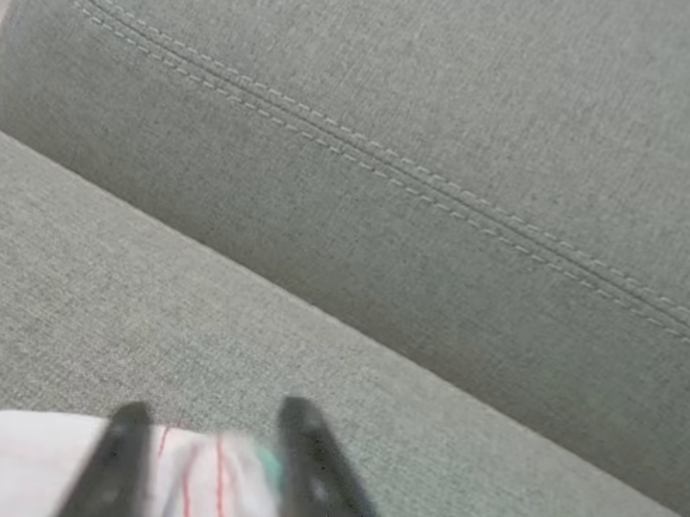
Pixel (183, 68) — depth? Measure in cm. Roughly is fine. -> 30 cm
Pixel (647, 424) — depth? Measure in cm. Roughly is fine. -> 29 cm
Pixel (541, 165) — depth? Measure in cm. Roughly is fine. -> 29 cm
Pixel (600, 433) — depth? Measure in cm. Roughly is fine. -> 29 cm
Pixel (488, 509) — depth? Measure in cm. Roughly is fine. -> 16 cm
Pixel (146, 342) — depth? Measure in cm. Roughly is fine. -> 16 cm
